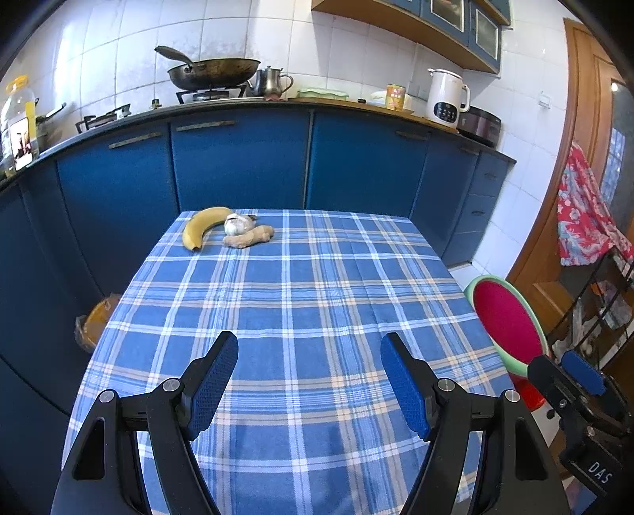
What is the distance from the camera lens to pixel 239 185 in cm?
63.7

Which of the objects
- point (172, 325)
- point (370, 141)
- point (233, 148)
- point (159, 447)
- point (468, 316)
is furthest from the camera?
point (370, 141)

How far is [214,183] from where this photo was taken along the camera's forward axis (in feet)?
1.980

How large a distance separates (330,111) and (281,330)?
0.607 metres

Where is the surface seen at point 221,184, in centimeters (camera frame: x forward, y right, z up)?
(61.4, -24.9, 23.8)

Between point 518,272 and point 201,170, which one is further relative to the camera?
point 518,272

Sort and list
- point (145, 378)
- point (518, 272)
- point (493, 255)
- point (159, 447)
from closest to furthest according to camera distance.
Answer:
point (159, 447)
point (145, 378)
point (518, 272)
point (493, 255)

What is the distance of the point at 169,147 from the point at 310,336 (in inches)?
22.71

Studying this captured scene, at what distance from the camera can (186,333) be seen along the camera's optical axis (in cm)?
26.5

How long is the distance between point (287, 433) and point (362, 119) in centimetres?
77.0

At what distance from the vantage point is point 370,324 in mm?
305

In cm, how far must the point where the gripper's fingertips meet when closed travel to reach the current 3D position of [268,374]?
14.0

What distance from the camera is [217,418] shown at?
0.629ft

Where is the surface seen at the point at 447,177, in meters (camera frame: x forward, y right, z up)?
(0.891, 0.589, 0.404)

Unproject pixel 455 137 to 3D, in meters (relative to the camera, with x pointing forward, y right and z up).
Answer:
(0.767, 0.592, 0.546)

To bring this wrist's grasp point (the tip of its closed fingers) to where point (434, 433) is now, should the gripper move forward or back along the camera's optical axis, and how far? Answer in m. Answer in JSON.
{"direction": "back", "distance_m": 0.072}

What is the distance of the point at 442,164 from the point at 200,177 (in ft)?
2.955

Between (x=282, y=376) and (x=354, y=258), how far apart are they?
24.4 centimetres

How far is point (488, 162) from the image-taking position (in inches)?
36.21

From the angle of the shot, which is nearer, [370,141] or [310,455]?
[310,455]

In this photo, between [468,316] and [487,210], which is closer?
[468,316]

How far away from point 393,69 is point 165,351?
5.010ft

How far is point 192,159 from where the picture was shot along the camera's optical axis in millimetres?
539

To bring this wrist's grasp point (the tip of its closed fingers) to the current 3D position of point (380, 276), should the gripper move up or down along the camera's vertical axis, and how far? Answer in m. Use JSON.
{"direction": "up", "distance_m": 0.025}

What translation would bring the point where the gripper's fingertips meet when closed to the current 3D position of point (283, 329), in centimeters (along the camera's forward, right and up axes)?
(15.7, -3.4, -3.6)

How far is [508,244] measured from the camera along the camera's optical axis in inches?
44.95

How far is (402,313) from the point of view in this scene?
323 mm
